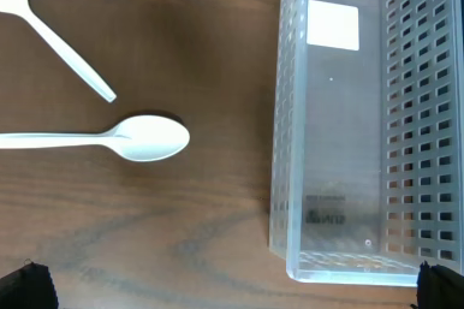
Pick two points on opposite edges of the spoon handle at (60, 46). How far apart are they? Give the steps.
True size ≈ 9.9 cm
Edge pixels: (29, 15), (114, 100)
Size in pixels = √((114 - 29)² + (100 - 15)²) = 120 px
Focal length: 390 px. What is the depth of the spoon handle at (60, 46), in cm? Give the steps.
Depth = focal length · true size / size in pixels = 390 · 9.9 / 120 = 32.2 cm
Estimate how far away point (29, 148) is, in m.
0.303
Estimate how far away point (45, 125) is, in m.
0.308
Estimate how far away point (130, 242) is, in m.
0.306
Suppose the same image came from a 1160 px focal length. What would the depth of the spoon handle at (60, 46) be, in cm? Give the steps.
Depth = focal length · true size / size in pixels = 1160 · 9.9 / 120 = 95.7 cm
